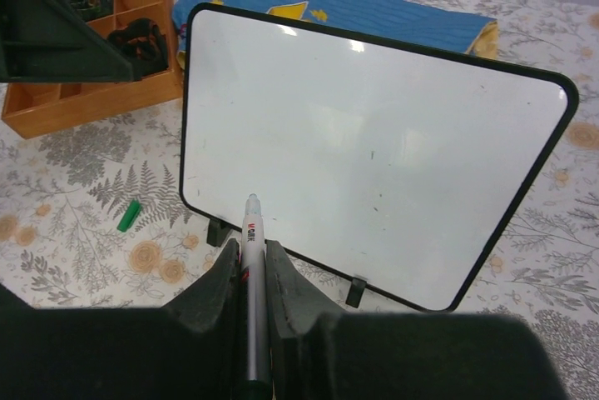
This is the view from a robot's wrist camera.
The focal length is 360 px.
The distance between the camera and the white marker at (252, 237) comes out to 14.2 cm.
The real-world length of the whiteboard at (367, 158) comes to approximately 29.9 cm.
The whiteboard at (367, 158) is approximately 20.6 cm in width.
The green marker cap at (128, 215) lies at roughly 44.5 cm from the camera.
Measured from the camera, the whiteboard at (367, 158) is 29.4 cm away.
